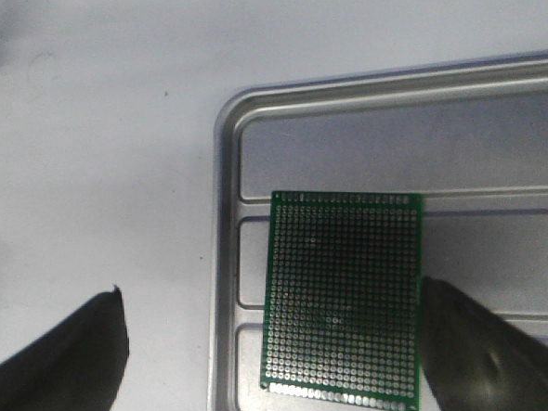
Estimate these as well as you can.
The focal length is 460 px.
Query: Which side would I find the tray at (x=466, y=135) on relative to my fingers, left or right?
Result: right
Query: need the TCP aimed at the tray, camera frame up or down?
Result: up
Query: After going 20 centimetres forward, am I still short of the tray? True or false?
Result: false
